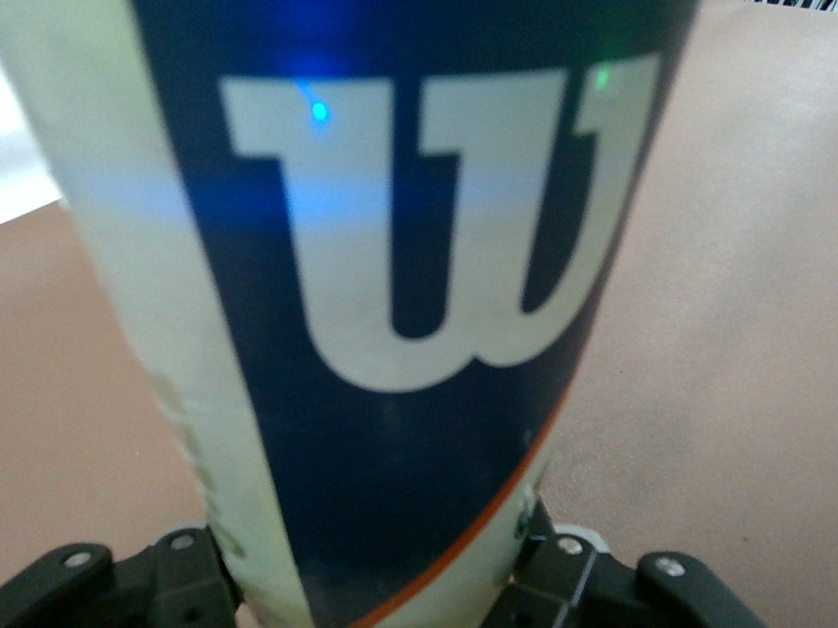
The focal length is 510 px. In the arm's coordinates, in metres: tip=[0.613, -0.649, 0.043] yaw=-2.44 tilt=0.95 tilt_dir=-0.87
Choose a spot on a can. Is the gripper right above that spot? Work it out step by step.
Can: at (347, 208)
Going straight down, the gripper lands at: (396, 569)
Offset right in the picture ≈ 0.003 m
Offset up in the picture ≈ -0.039 m, after correcting for the viewing angle (in raw pixels, the point is above the landing spot)
Picture right, in the arm's axes = (cos(yaw), sin(yaw)) = (cos(-2.44), sin(-2.44)) = (-0.764, -0.645)
Picture up, in the arm's axes = (-sin(yaw), cos(yaw)) = (0.645, -0.764)
Move = offset right × picture right + offset up × picture up = 0.003 × (-0.764, -0.645) + (-0.039) × (0.645, -0.764) = (-0.027, 0.028) m
New position = tip + move = (0.613, -0.649) + (-0.027, 0.028) = (0.586, -0.621) m
Length of the move = √((-0.027)² + 0.028²) = 0.039 m
Lined up (within 0.02 m)? 0.039 ≥ 0.02, so no
